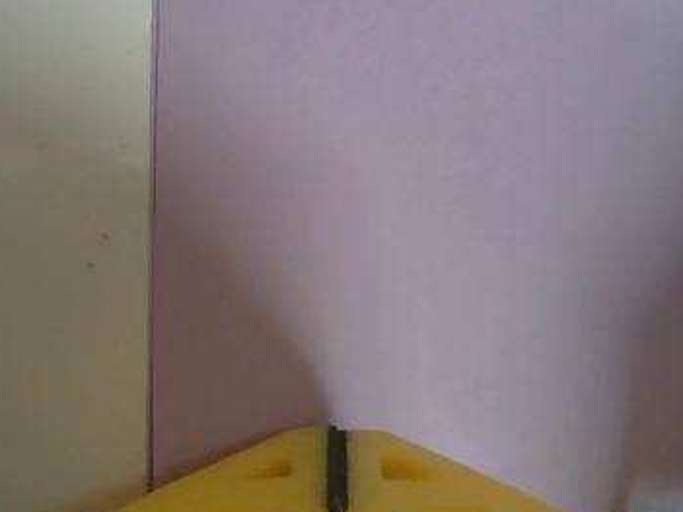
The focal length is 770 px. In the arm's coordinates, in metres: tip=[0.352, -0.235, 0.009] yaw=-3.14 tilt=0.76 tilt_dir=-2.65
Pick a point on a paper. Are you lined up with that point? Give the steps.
Paper: at (448, 76)
Spot straight below the gripper: (323, 460)
Offset right in the image: about 0.019 m
Offset up in the image: about 0.047 m
Image right, in the arm's axes = (cos(yaw), sin(yaw)) = (cos(-3.14), sin(-3.14)) = (-1.000, -0.002)
Image up, in the arm's axes = (-sin(yaw), cos(yaw)) = (0.002, -1.000)
Move = offset right * image right + offset up * image up = 0.019 * (-1.000, -0.002) + 0.047 * (0.002, -1.000) = (-0.019, -0.047) m
Goal = tip + move = (0.352, -0.235) + (-0.019, -0.047) = (0.333, -0.282) m
Length of the move = sqrt((-0.019)^2 + (-0.047)^2) = 0.051 m
Lined up (within 0.02 m)? 0.051 >= 0.02, so no
